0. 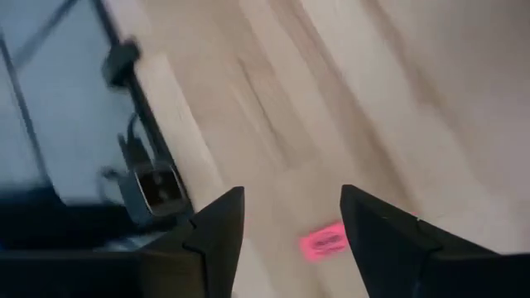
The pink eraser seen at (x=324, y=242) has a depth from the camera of 0.216 m.
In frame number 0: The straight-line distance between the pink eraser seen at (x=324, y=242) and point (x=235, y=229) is 0.151 m.
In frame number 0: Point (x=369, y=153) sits 0.204 m from the camera.
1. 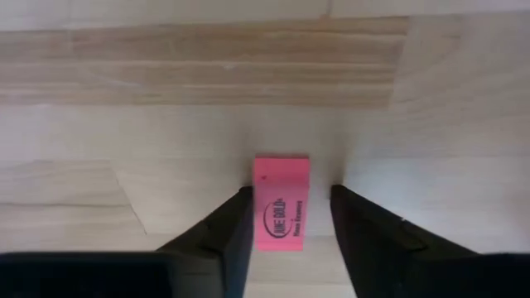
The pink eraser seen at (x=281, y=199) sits 0.098 m from the camera.
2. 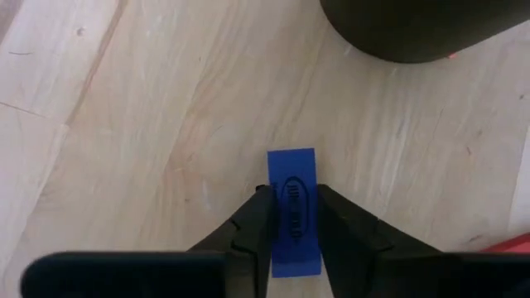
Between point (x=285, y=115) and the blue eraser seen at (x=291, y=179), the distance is 0.023 m.
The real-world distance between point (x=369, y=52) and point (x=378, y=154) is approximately 0.037 m.
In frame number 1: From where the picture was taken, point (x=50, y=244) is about 0.129 m away.
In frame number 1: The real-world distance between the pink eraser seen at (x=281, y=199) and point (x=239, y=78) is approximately 0.047 m.
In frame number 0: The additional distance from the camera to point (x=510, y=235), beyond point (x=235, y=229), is 0.087 m.
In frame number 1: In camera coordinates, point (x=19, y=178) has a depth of 0.101 m.
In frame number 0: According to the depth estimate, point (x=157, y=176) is 0.249 m from the camera.
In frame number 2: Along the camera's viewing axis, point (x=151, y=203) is 0.096 m out.
